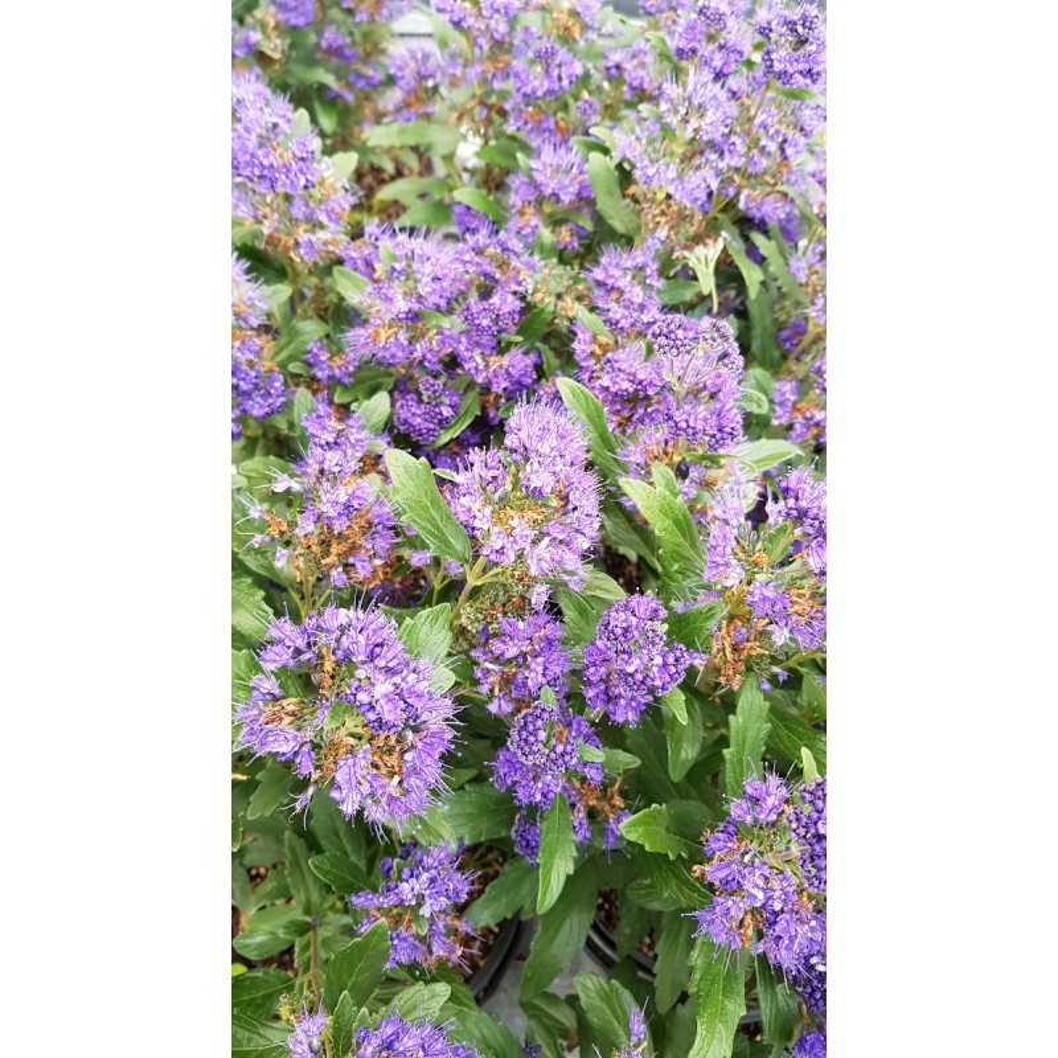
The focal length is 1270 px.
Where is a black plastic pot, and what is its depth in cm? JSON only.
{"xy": [640, 960], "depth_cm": 51.2}
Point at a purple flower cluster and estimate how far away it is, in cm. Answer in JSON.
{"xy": [771, 882], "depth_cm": 39.5}
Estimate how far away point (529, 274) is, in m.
0.502
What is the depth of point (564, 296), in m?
0.506
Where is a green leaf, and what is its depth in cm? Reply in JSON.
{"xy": [561, 931], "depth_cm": 46.3}
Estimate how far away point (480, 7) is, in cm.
54.7
